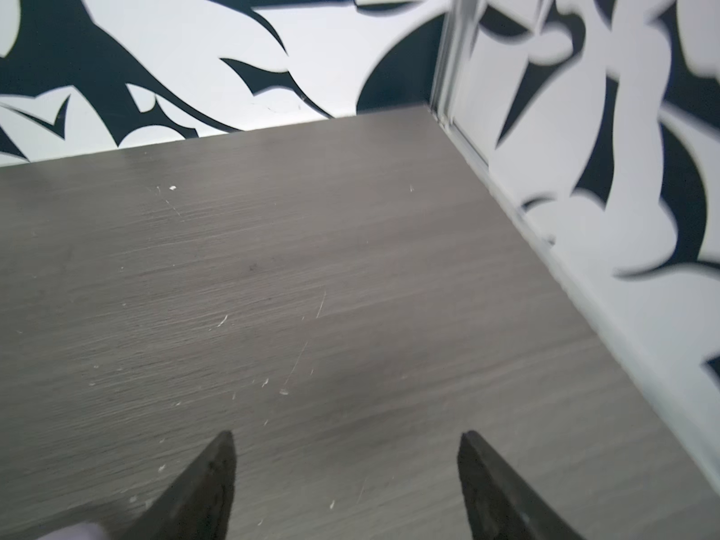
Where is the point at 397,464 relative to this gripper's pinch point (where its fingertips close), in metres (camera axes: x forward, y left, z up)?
(0.116, -0.029, -0.076)

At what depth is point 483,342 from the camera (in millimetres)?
263

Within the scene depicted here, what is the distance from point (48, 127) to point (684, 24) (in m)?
0.699

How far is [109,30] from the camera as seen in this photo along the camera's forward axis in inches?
14.01

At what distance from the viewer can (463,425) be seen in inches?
8.83

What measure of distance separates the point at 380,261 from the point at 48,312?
318 mm

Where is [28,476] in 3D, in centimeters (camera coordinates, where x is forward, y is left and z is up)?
(20.4, 23.2, -13.6)

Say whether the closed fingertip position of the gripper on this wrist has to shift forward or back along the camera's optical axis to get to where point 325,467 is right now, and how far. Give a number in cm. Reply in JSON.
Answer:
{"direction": "forward", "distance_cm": 11.5}

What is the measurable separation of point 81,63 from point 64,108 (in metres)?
0.068

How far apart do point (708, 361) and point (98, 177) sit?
675 millimetres

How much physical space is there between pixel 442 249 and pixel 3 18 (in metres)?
0.537

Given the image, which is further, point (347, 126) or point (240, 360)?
point (347, 126)

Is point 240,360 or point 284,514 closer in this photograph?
point 284,514

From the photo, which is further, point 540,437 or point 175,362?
point 175,362

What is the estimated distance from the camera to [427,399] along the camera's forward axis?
235mm

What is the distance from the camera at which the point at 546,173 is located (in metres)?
0.378

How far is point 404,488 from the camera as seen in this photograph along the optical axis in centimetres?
20.2

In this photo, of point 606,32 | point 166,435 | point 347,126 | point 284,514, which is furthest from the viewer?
point 347,126

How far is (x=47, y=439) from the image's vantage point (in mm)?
217

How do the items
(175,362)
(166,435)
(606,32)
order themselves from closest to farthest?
(166,435)
(175,362)
(606,32)

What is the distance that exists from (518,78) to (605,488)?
0.414 m

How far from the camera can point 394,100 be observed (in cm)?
51.4

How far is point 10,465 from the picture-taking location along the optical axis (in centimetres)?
20.8

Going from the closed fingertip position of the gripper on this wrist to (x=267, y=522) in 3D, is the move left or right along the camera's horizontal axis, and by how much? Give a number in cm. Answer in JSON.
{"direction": "left", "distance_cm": 5.6}

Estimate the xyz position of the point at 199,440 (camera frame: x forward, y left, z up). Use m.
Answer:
(0.217, 0.118, -0.117)

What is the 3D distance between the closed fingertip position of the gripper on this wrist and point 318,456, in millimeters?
141

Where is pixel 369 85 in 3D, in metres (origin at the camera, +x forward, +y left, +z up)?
(0.486, -0.014, 0.277)
